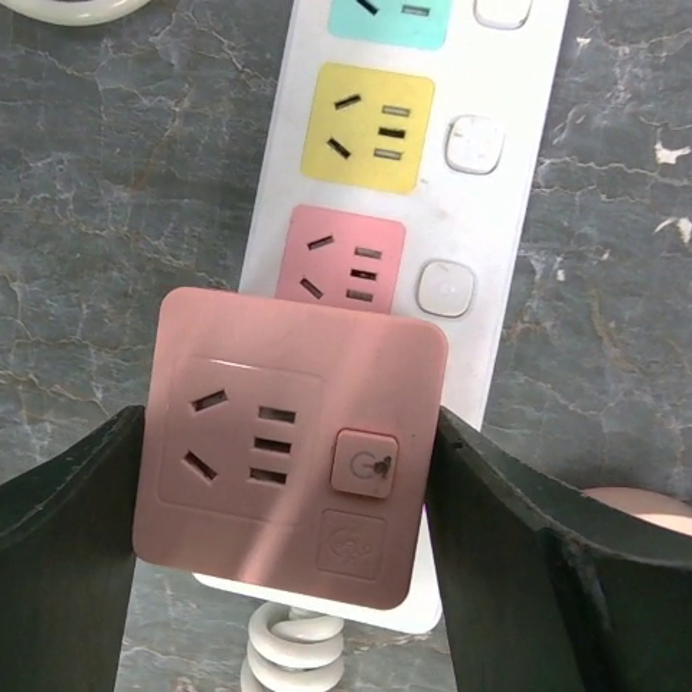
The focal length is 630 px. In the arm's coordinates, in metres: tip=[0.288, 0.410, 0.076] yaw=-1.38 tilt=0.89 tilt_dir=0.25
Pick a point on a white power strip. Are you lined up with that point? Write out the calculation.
White power strip: at (415, 78)
Going straight down, the gripper lands at: (285, 418)
Error right in the picture ≈ 0.035 m
Error up in the picture ≈ 0.095 m
Picture right, in the arm's axes = (cos(yaw), sin(yaw)) = (cos(-1.38), sin(-1.38)) = (0.190, -0.982)
Picture up, in the arm's axes = (-sin(yaw), cos(yaw)) = (0.982, 0.190)
Move = error right × picture right + error up × picture up = 0.035 × (0.190, -0.982) + 0.095 × (0.982, 0.190) = (0.100, -0.016) m
New position = tip + move = (0.288, 0.410) + (0.100, -0.016) = (0.388, 0.394) m
Distance to move = √(0.100² + (-0.016)²) = 0.101 m
Lined up (within 0.02 m)? 0.101 ≥ 0.02, so no
